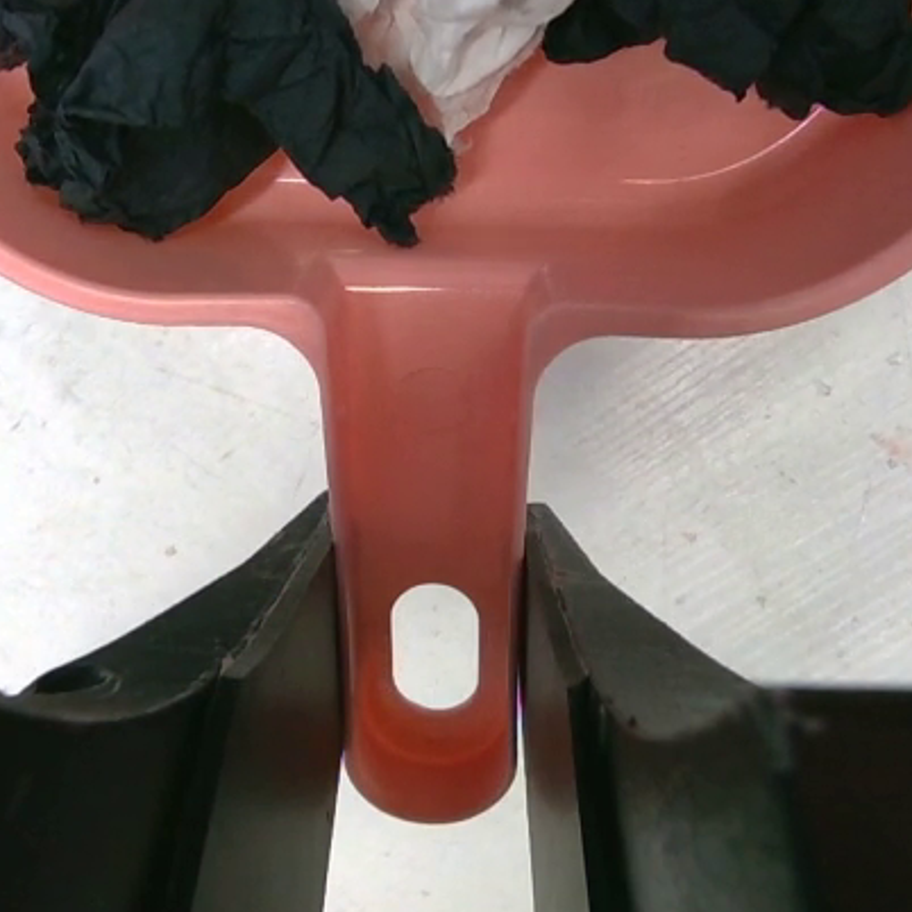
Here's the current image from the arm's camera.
i need the depth for the pink dustpan
Answer in cm. Leave out the unit.
12.8

What's the grasp width for the handle (cm)? Leave out the unit.
2.5

Give an estimate of the distance between the pink dustpan at pixel 631,200 and the handle at pixel 423,364. Answer in cm. Leave out the unit.
4.1

